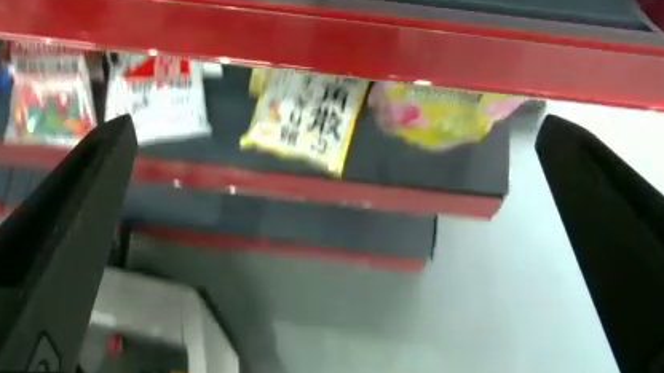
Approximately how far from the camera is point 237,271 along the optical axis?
112.6 cm

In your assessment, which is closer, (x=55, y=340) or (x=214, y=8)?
(x=55, y=340)

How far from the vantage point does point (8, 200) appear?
1.045m

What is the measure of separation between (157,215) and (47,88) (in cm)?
48.8

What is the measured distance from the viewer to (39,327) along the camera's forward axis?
77mm

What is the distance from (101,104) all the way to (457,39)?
537 mm

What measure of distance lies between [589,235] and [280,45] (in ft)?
0.650

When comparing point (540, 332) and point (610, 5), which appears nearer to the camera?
point (610, 5)

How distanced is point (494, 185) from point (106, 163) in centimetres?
64.9

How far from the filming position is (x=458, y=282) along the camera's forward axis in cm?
113.3

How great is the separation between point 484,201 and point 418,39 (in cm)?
48.1

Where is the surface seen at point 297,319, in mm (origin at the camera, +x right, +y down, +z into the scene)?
(-75, 277, 1122)

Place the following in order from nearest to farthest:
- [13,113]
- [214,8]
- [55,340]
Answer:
[55,340] < [214,8] < [13,113]

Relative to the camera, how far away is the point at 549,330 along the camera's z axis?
1131mm

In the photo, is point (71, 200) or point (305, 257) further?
point (305, 257)

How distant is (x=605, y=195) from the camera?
0.100m

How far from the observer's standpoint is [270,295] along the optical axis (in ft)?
3.686

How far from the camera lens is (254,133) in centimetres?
66.3

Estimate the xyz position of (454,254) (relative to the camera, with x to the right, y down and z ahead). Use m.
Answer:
(0.252, 0.140, 1.137)

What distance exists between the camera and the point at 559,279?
44.81 inches

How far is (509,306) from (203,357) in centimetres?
63.2

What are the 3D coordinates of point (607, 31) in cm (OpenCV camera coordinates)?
(13.1, -7.5, 25.7)

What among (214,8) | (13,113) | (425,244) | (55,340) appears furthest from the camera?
(425,244)
